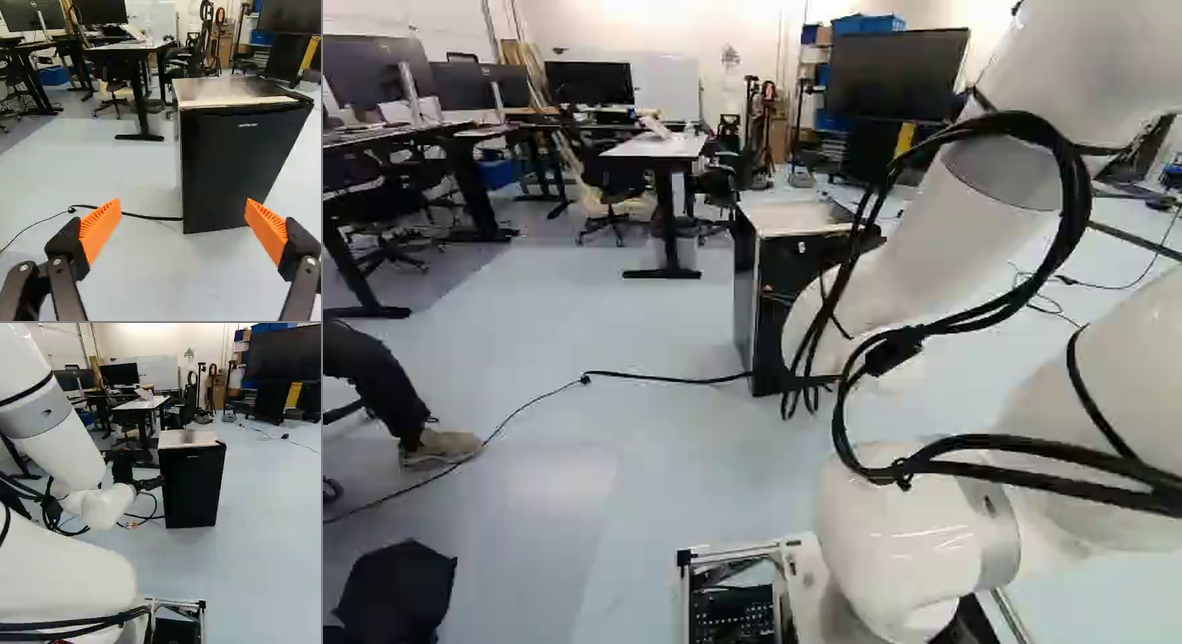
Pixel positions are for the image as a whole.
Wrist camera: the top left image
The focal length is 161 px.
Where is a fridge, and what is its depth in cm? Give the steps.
Position in the image: (245, 159)
Endpoints: (179, 156), (291, 148)
Apparent span = sqrt((291 - 179)^2 + (156 - 148)^2) = 112 px
Actual span ≈ 46.7 cm
Distance from the camera = focal length * actual span / apparent span = 161 * 46.7 / 112 = 67.1 cm
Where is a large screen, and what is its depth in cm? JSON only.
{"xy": [305, 12], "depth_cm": 236.4}
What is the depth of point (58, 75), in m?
3.75
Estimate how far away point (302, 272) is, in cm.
9.7
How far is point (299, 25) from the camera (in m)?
2.52
